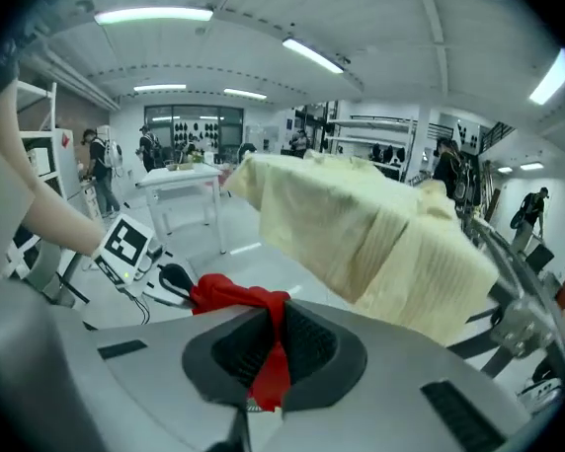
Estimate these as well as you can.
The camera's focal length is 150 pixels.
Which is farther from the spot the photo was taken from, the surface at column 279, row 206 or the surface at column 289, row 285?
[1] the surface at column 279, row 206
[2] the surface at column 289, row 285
[2]

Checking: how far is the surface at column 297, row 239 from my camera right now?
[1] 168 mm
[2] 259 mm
[2]

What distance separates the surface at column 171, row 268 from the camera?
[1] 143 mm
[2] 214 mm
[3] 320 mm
[2]

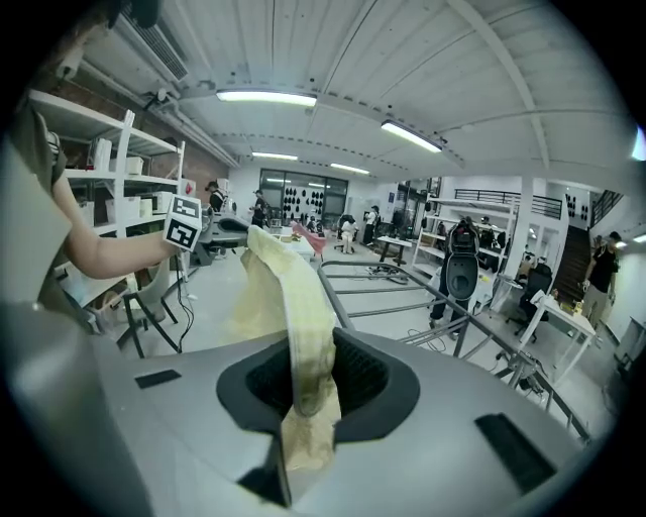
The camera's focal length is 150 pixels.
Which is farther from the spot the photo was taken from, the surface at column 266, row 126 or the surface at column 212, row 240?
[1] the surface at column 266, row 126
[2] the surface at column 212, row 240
[1]

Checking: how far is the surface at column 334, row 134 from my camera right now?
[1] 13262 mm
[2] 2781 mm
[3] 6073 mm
[2]

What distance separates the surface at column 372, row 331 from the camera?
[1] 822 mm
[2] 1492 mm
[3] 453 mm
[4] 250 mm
[2]

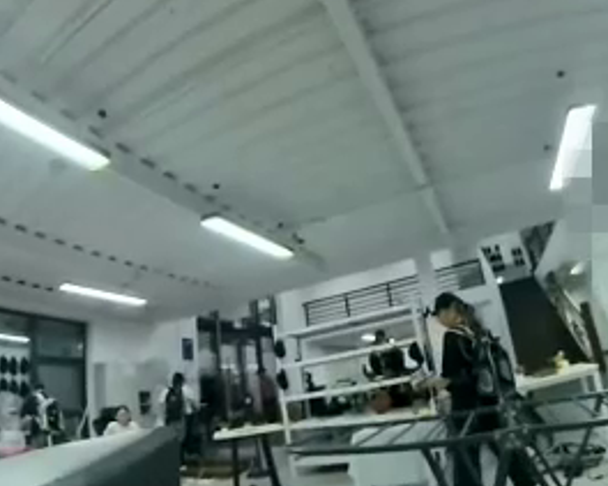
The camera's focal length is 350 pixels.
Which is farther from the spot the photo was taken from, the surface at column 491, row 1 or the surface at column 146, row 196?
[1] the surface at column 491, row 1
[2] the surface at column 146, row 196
[2]

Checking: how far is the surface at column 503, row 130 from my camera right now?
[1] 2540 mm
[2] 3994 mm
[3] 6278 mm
[1]

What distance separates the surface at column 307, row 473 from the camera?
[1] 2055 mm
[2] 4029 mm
[2]

